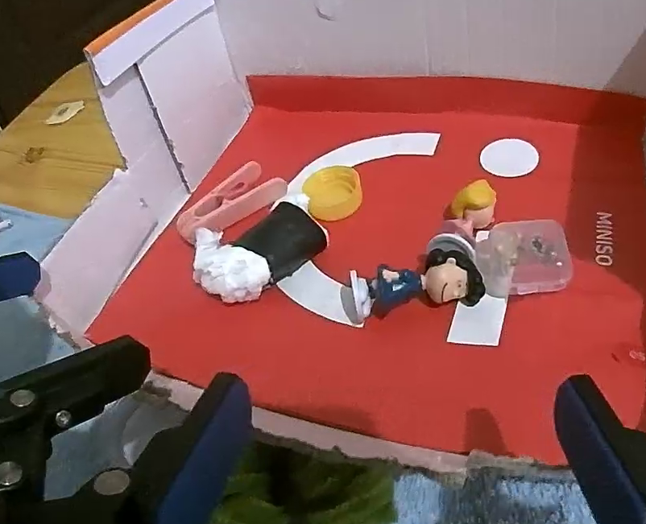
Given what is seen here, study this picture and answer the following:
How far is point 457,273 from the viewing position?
188 mm

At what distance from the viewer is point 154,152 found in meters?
0.27

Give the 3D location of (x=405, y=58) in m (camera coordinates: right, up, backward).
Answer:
(0.046, 0.119, -0.271)

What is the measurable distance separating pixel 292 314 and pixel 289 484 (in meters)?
0.08

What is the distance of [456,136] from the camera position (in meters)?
0.27

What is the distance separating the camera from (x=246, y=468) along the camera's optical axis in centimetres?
15.5

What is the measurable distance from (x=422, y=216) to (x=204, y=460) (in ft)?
0.57

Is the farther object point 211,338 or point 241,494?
point 211,338

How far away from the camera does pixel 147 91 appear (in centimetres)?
25.2

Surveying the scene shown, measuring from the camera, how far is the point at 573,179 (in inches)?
8.99

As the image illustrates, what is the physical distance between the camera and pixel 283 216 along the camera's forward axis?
0.761 feet

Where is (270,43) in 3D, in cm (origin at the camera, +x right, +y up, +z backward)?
(-3.7, 13.9, -29.6)

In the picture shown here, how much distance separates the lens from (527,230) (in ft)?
0.64

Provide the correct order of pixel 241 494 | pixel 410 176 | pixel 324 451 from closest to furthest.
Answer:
pixel 324 451, pixel 241 494, pixel 410 176

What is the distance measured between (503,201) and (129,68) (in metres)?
0.21

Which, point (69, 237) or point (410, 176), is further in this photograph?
point (410, 176)

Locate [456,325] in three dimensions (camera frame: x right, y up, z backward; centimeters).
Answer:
(5.2, -2.5, -19.1)

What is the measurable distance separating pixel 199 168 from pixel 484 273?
19.3 cm

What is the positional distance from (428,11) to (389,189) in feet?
0.34

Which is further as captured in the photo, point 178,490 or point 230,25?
point 230,25

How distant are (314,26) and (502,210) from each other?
0.519 feet

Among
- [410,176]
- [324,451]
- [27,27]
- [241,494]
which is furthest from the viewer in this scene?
[27,27]

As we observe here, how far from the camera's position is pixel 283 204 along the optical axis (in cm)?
23.6
